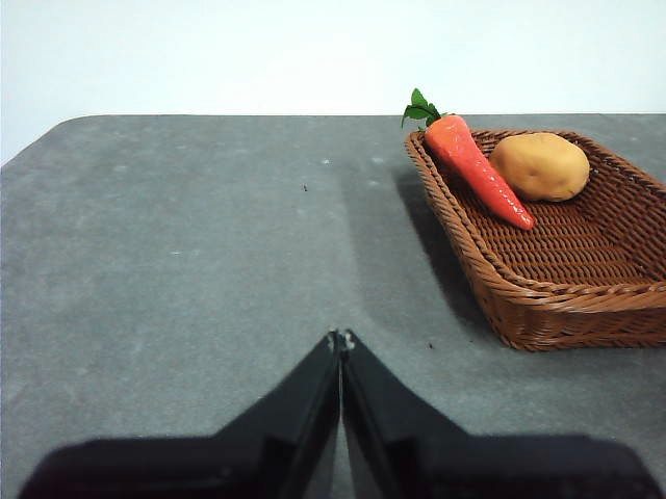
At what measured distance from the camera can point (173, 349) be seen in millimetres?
293

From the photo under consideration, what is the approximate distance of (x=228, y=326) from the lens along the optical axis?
1.026ft

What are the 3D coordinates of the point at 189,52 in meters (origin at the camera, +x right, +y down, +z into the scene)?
(-0.210, -0.276, 0.661)

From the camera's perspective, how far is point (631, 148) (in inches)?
25.71

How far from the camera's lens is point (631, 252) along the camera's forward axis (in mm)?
382

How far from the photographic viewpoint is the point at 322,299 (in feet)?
1.12

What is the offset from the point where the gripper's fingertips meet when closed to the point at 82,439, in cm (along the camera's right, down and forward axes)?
(-13.0, 6.9, 10.6)

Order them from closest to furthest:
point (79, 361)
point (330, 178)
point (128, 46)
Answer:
1. point (79, 361)
2. point (330, 178)
3. point (128, 46)

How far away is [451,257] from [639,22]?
586mm

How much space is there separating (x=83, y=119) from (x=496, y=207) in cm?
58.9

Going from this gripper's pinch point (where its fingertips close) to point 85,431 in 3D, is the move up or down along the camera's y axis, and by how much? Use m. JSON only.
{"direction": "down", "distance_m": 0.066}

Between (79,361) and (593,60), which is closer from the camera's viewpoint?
(79,361)

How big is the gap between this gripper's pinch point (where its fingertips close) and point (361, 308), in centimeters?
20.3

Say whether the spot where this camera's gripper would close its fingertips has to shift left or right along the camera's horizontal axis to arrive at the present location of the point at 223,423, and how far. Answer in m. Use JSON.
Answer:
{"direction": "left", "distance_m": 0.062}

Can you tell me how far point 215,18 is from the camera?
0.64 meters

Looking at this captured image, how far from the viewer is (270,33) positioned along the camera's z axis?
659 mm

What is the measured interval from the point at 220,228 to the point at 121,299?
115 millimetres

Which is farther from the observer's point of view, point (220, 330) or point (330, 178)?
point (330, 178)

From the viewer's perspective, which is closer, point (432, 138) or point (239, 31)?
point (432, 138)

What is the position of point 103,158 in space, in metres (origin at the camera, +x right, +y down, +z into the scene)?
(-0.276, -0.107, 0.553)

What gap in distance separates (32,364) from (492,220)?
36.4 centimetres

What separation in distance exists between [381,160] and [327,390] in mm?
501

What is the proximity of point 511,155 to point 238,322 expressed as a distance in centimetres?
29.5

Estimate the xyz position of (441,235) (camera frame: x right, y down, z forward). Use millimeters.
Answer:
(91, -13, 427)

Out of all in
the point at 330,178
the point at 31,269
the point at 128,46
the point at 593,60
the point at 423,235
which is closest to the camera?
the point at 31,269

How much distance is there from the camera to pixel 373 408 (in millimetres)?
87

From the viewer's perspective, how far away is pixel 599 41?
0.72 metres
